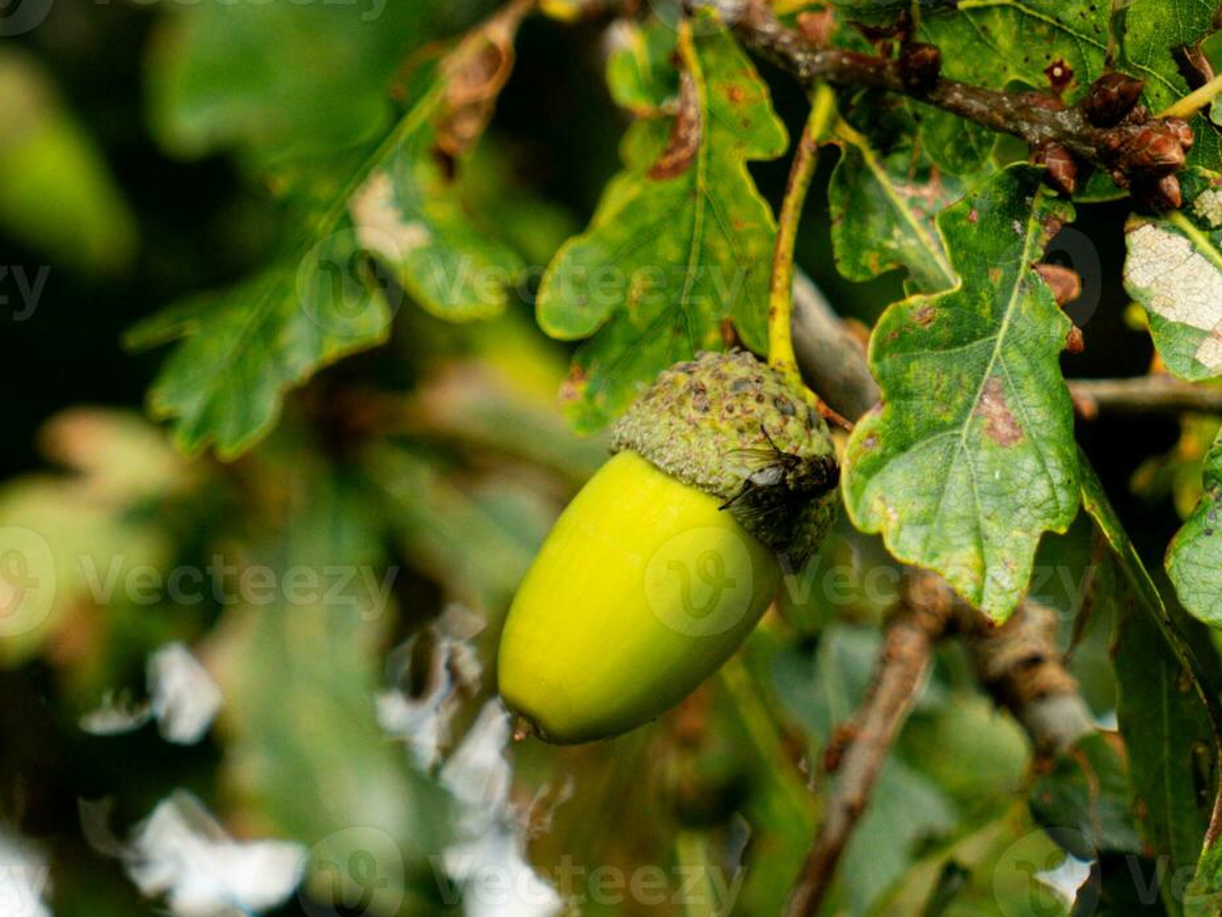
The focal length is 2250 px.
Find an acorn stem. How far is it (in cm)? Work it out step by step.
Location: (793, 235)
Edges: (779, 377), (818, 84)
Size in the image = √((818 - 779)² + (377 - 84)²) = 296 px
Actual size ≈ 2.2 cm
Depth = focal length · actual size / size in the image = 2250 · 2.2 / 296 = 16.7 cm
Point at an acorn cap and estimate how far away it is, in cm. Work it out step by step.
Location: (741, 446)
Edges: (656, 381), (831, 520)
Size in the image = √((831 - 656)² + (520 - 381)²) = 223 px
Actual size ≈ 1.6 cm
Depth = focal length · actual size / size in the image = 2250 · 1.6 / 223 = 16.1 cm
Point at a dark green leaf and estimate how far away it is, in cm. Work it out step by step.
Location: (973, 408)
Edges: (951, 581), (1006, 171)
Size in the image = √((1006 - 951)² + (581 - 171)²) = 414 px
Actual size ≈ 2.7 cm
Depth = focal length · actual size / size in the image = 2250 · 2.7 / 414 = 14.7 cm
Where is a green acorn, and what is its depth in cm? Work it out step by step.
Location: (670, 547)
Edges: (538, 730), (788, 387)
Size in the image = √((788 - 538)² + (730 - 387)²) = 424 px
Actual size ≈ 3.0 cm
Depth = focal length · actual size / size in the image = 2250 · 3.0 / 424 = 15.9 cm
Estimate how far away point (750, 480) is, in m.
0.160
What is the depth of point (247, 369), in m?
0.207
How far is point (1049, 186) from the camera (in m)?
0.152
